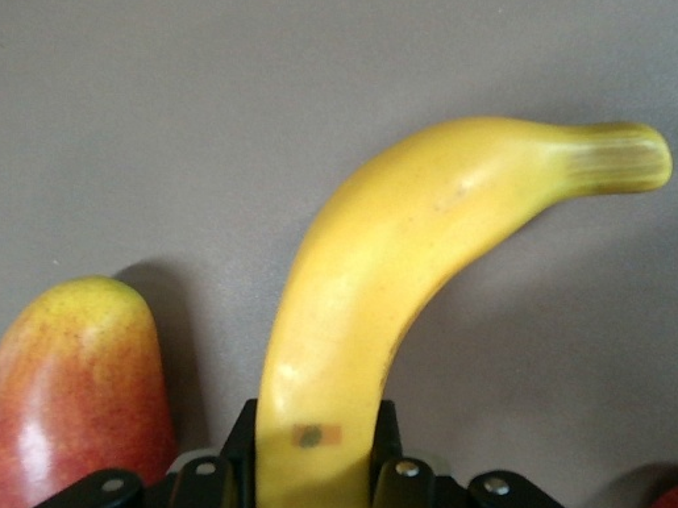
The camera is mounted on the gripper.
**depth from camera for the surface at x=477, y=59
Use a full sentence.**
The surface at x=477, y=59 sits 6.8 inches from the camera.

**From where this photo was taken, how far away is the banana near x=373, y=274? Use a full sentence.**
From the viewpoint of this photo, the banana near x=373, y=274 is 4.8 inches away.

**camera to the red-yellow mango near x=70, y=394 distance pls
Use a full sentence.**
Seen from the camera, the red-yellow mango near x=70, y=394 lies at a depth of 6.3 inches.

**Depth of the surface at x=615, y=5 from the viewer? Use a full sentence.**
The image puts the surface at x=615, y=5 at a depth of 6.4 inches.

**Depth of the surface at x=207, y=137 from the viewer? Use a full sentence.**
The surface at x=207, y=137 lies at roughly 7.7 inches from the camera.

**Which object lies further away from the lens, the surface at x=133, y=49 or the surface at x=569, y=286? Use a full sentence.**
Of the surface at x=133, y=49 and the surface at x=569, y=286, the one farther from the camera is the surface at x=133, y=49.

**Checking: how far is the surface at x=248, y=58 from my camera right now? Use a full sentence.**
The depth of the surface at x=248, y=58 is 7.5 inches.

